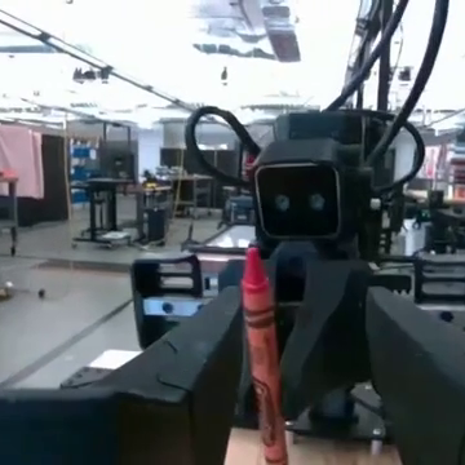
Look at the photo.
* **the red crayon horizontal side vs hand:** left
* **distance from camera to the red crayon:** 4.6 inches
